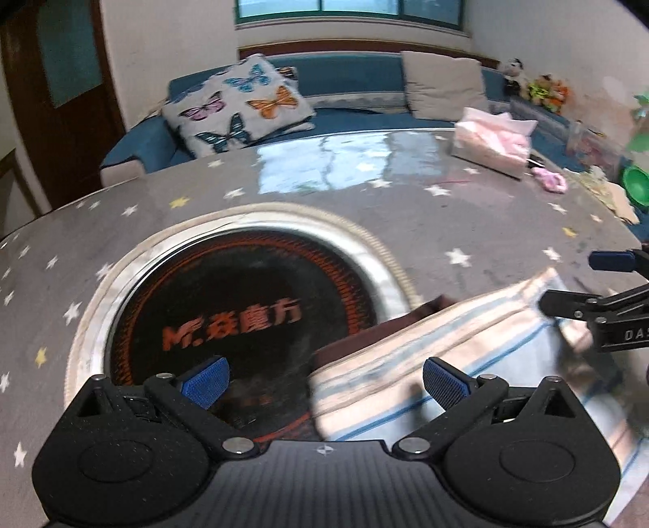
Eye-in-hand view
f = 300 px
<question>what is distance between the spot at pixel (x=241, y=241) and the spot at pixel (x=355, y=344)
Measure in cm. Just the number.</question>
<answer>17</answer>
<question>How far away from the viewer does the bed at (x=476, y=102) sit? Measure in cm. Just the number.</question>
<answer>Not in the image.</answer>
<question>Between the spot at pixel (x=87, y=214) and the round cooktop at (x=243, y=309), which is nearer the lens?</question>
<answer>round cooktop at (x=243, y=309)</answer>
